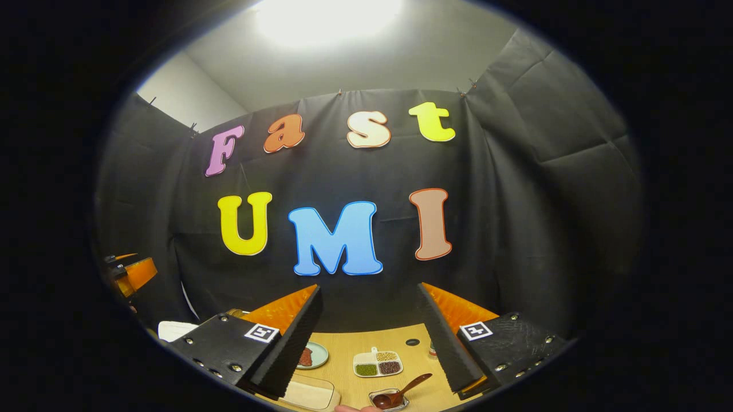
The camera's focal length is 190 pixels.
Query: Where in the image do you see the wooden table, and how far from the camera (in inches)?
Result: <355, 343>, 21.2 in
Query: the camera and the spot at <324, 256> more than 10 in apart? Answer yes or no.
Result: yes
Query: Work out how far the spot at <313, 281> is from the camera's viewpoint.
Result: approx. 24.9 in
